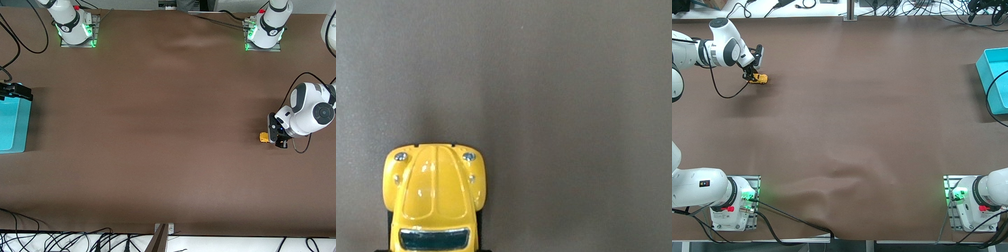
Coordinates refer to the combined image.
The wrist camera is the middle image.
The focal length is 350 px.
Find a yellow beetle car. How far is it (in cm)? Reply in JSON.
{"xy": [431, 233], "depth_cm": 14.3}
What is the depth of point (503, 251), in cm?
17.8
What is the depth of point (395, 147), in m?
0.171
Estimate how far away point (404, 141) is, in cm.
17.1
